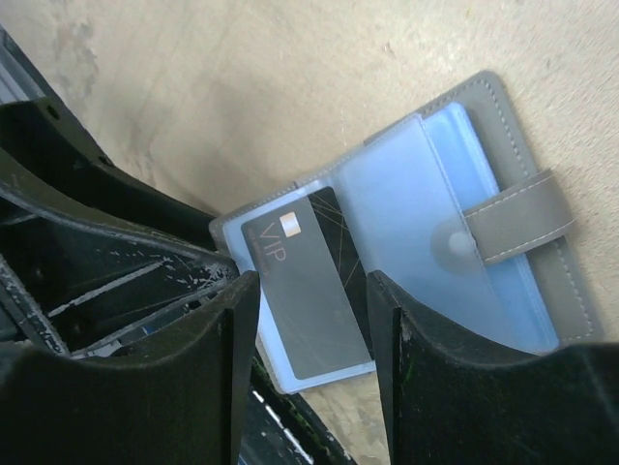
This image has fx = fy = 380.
How far to the side of the end effector does the thin credit card seen at (300, 242) lie in cm? Positive means right.

-0.7

How far past the fingertips, in the pointing direction, is the thin credit card seen at (300, 242) in cm?

3.4

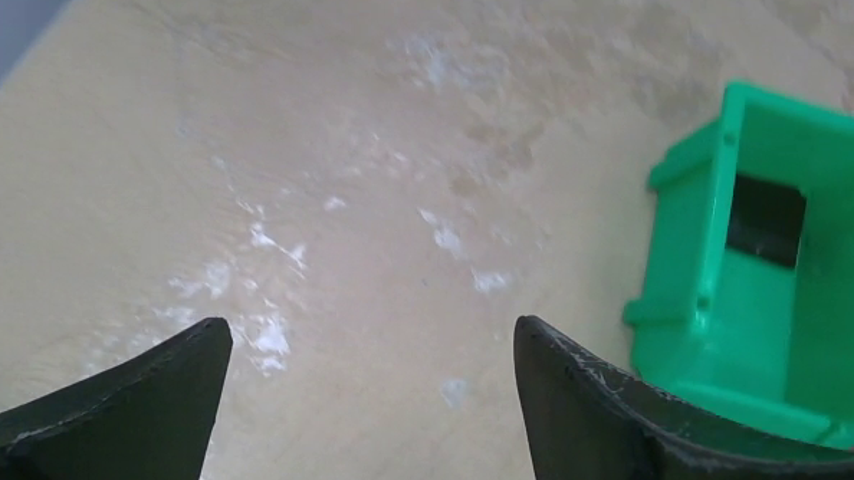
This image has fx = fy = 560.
How far to the side of the end effector does the green bin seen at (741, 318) lie in cm? Count right as positive.

22.4

How far past the fingertips, in the pointing direction, is the green bin in cm?

11.5

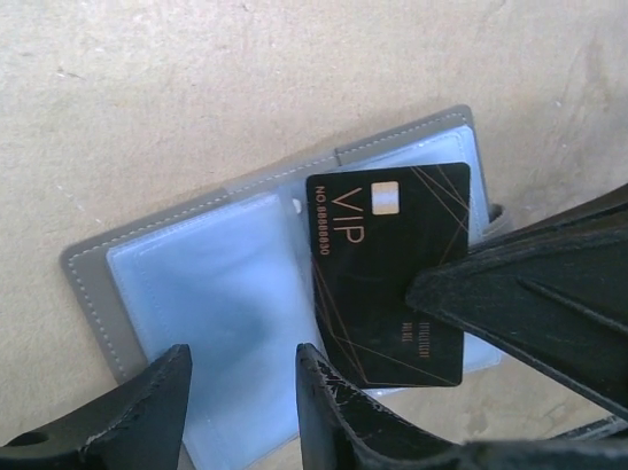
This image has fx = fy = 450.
How far to the side of the end effector does the thin credit card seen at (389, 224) lie in cm? Positive means right.

5.1

How far past the fingertips, in the pointing direction, is the thin credit card in cm?

3.6

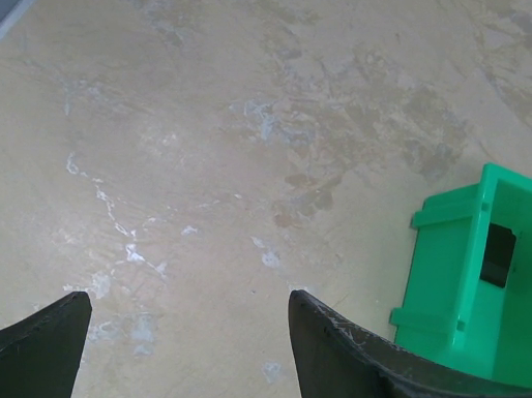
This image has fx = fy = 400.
How far to the side of the end effector does the green bin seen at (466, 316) lie in cm? Use signs: + is right.

18.7

How far past the fingertips, in the pointing direction, is the green bin in cm?

6.1

